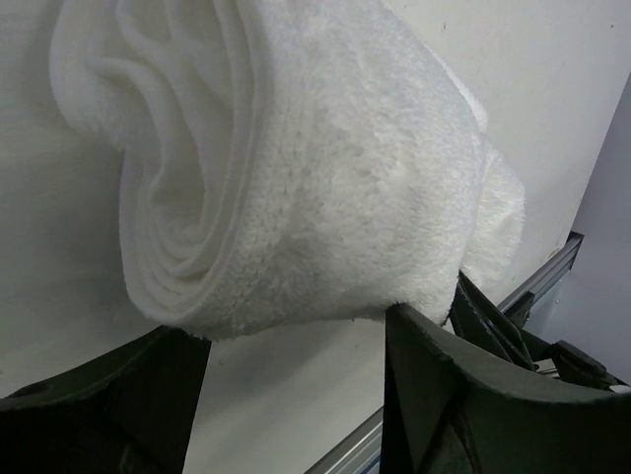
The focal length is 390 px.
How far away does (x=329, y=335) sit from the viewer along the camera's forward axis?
26.7 cm

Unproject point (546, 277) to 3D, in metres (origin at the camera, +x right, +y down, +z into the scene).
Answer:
(0.373, 0.063, 0.632)

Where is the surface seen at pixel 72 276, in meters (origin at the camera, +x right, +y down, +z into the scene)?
(-0.091, 0.013, 0.139)

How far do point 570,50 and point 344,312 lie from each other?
0.379 m

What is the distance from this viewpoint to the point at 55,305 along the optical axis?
13.9cm

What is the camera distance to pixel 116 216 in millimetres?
141

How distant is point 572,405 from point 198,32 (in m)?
0.103

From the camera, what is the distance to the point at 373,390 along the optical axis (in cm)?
35.5

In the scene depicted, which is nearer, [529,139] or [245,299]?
[245,299]

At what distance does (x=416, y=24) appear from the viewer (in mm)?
206

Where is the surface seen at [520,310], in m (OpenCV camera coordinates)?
(0.292, 0.104, 0.563)

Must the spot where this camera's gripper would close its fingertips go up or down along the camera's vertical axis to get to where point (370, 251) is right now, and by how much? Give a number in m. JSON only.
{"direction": "up", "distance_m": 0.021}

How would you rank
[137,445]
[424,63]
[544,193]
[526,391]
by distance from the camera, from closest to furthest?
[526,391] < [137,445] < [424,63] < [544,193]

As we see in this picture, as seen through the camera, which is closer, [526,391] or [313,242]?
[526,391]

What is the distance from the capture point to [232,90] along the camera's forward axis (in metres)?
0.087

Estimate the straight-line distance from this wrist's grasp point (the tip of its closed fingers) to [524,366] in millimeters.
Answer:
113

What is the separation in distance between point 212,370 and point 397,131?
0.162 metres

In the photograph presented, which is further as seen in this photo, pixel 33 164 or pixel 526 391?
pixel 33 164

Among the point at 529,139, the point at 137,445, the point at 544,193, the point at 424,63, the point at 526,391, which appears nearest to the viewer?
the point at 526,391

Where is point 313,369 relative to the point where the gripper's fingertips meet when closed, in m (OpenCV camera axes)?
(0.002, 0.067, 0.123)

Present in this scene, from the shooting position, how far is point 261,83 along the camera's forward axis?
8.2 centimetres

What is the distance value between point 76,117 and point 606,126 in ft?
2.140

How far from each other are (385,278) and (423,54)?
6.8 cm

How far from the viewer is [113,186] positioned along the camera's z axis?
0.136m

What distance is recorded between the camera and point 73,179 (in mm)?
127

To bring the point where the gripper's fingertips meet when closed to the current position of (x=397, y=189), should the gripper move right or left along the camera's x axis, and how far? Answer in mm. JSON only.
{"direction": "right", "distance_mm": 29}

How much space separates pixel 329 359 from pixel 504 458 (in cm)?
22.7
